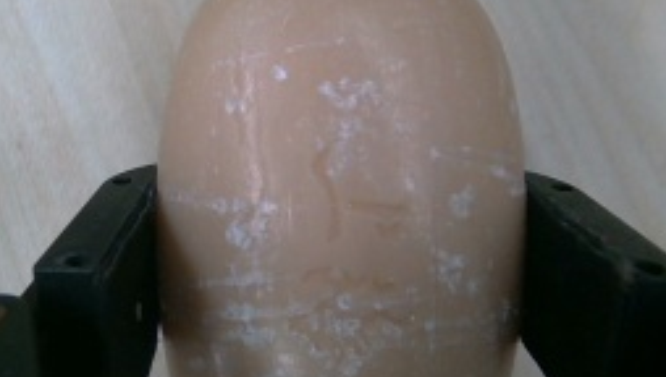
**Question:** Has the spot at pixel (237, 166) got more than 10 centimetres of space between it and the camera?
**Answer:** No

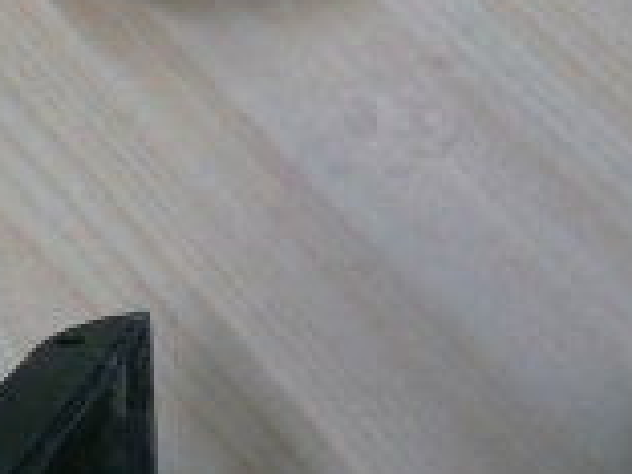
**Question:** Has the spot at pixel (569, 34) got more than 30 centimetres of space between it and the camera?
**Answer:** No

